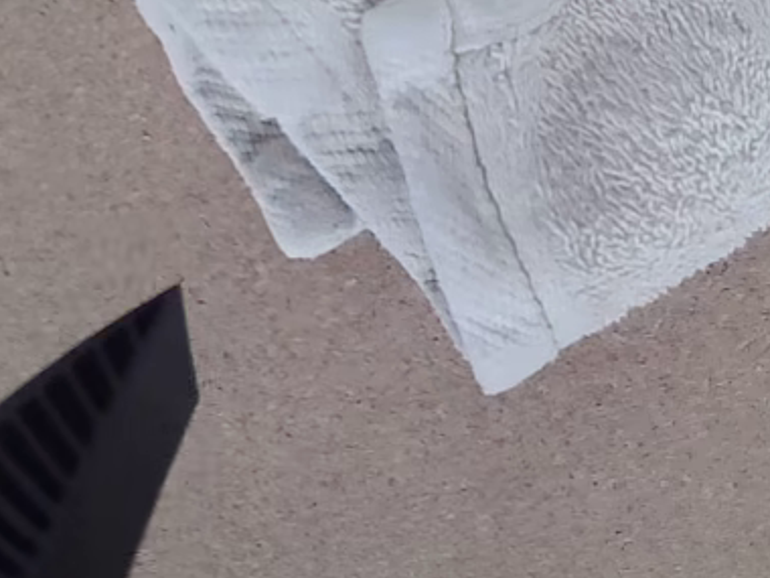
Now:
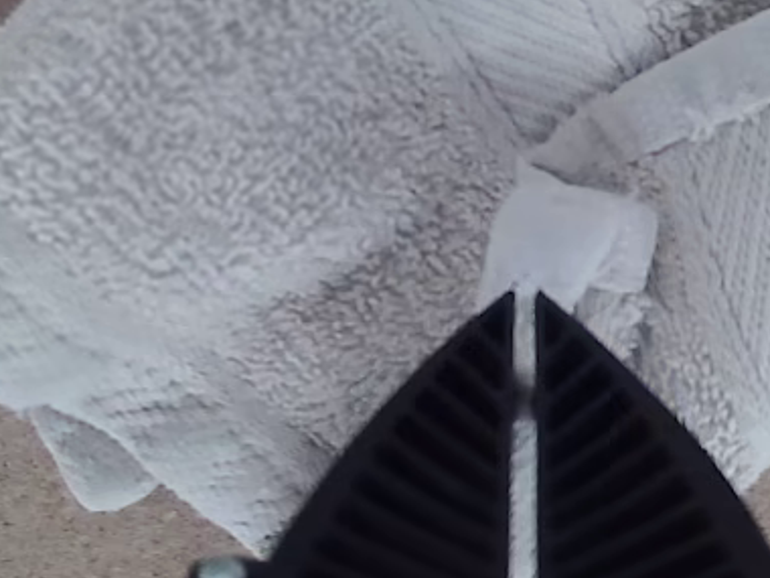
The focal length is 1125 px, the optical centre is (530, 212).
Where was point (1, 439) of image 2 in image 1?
[213, 225]
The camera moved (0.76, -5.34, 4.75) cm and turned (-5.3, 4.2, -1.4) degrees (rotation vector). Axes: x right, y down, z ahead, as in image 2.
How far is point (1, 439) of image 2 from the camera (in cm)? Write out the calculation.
In image 1: (213, 225)
Lens distortion: too large to triangulate
Estimated depth ~ 15.3 cm
